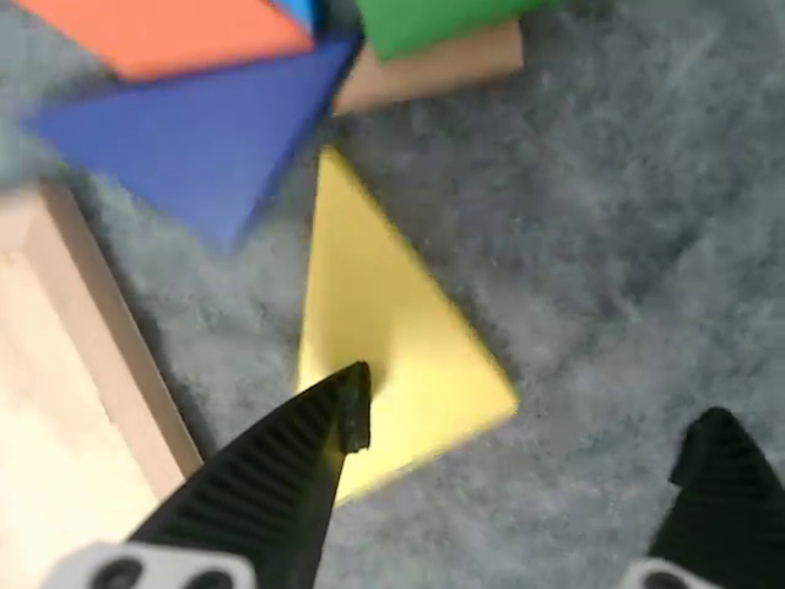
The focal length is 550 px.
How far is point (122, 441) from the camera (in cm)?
13.8
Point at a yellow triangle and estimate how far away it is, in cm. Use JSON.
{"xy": [393, 308], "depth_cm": 11.5}
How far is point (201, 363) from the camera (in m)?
0.130
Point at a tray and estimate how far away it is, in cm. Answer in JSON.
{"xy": [106, 308], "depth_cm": 11.7}
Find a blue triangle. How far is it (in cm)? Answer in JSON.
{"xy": [207, 134], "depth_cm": 10.1}
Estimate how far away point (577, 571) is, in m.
0.148
